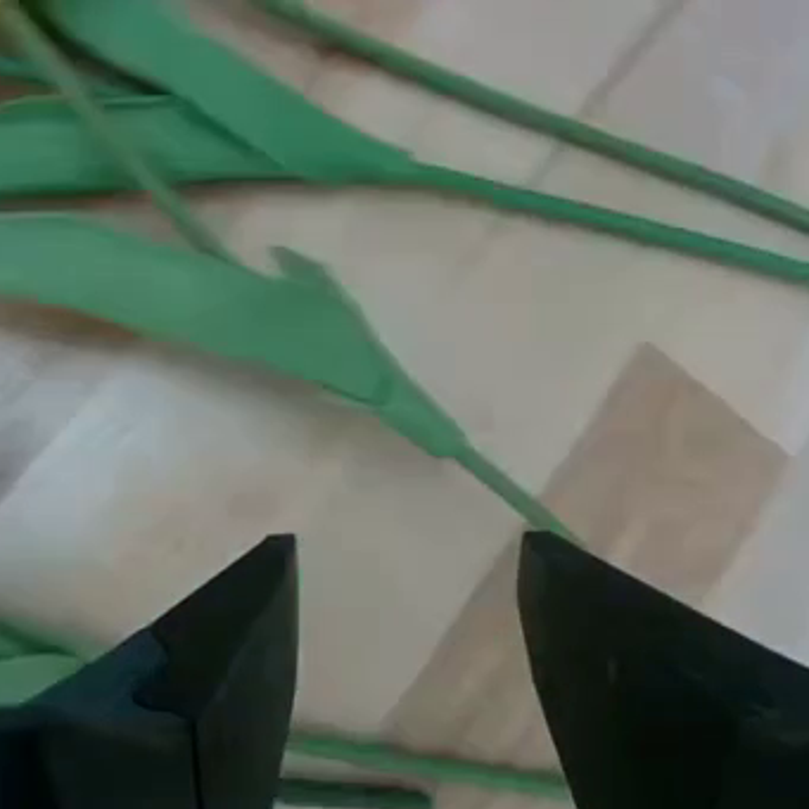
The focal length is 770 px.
Measured at the fingertips, my distance to the green stem at x=440, y=79 is 5 inches.
